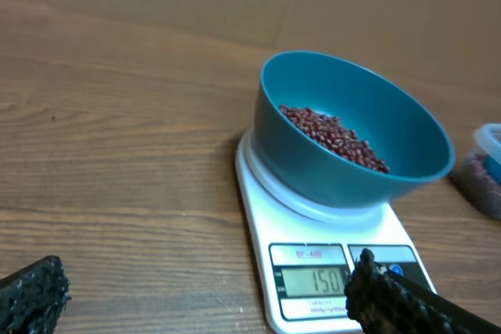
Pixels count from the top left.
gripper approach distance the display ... 9.4cm.
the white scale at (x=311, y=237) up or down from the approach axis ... Down.
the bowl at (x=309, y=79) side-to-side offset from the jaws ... Right by 9.9cm.
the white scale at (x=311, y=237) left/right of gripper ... Right.
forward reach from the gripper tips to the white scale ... 12.7cm.
